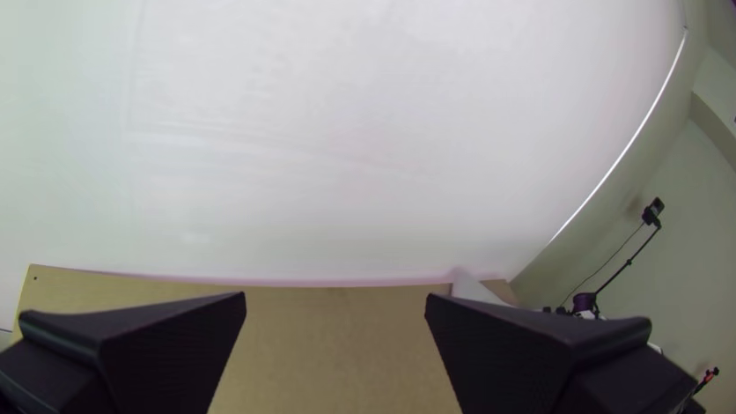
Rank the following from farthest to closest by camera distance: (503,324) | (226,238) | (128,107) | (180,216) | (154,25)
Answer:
(226,238) → (180,216) → (128,107) → (154,25) → (503,324)

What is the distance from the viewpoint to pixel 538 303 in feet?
5.570

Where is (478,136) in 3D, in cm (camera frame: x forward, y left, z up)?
(46.7, -18.2, 11.5)

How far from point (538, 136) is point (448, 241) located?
0.301 meters

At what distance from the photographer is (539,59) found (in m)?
0.390

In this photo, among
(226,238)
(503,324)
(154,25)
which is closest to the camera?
(503,324)

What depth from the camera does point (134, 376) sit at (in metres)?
0.039

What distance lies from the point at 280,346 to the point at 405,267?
33.2 cm

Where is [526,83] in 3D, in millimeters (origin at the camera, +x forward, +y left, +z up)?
(419, -263, 203)

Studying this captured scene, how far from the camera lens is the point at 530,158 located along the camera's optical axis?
56.9 centimetres

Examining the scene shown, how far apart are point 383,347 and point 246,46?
1.707 feet

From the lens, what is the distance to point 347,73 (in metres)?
0.317

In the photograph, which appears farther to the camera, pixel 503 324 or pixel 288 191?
pixel 288 191

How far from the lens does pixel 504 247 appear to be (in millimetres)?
819

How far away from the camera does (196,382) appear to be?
0.203 feet

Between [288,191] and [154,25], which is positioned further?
[288,191]

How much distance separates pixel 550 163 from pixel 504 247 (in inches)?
11.79

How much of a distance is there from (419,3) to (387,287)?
54.2 centimetres

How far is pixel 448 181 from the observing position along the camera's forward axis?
20.45 inches

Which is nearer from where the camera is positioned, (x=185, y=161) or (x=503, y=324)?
(x=503, y=324)

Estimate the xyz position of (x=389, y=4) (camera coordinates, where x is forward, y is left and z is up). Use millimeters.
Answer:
(273, -29, 216)

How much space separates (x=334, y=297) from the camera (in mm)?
561

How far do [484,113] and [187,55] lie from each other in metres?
0.408
